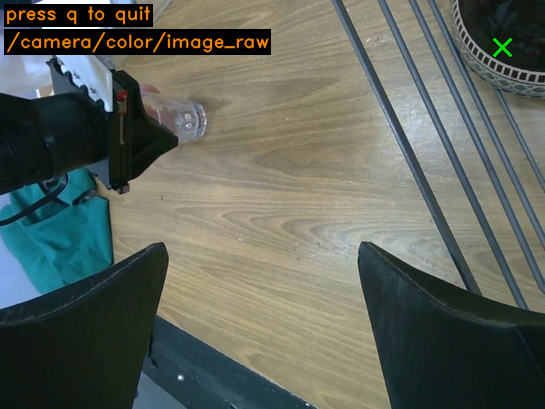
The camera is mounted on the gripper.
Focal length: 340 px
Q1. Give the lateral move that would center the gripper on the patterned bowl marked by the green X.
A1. 115 mm right.

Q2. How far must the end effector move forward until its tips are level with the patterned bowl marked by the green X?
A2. Approximately 78 mm.

